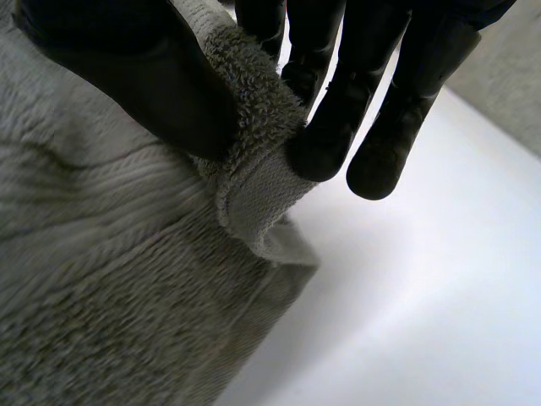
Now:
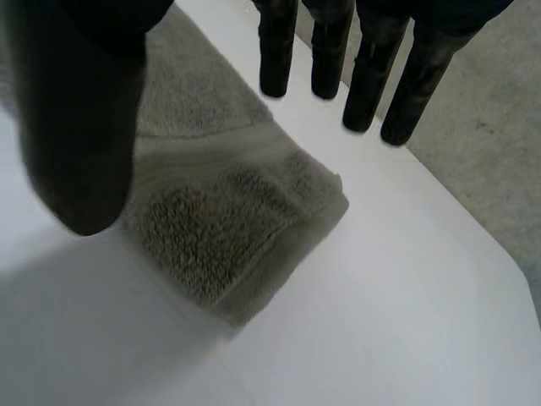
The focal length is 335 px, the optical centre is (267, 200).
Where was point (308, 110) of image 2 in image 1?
[475, 169]
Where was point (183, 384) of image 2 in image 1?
out of view
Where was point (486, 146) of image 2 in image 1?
out of view
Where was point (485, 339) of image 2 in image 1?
out of view
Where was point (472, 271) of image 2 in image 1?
out of view
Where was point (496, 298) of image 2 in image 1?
out of view
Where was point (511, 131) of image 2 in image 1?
out of view
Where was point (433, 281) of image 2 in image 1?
out of view
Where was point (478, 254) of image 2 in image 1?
out of view
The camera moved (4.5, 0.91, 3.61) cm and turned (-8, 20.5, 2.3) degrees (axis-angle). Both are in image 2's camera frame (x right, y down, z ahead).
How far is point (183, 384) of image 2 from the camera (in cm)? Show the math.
In image 1: out of view, so can't triangulate
Depth: about 13.8 cm
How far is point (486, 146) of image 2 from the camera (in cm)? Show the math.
In image 1: out of view, so can't triangulate
Depth: about 53.6 cm
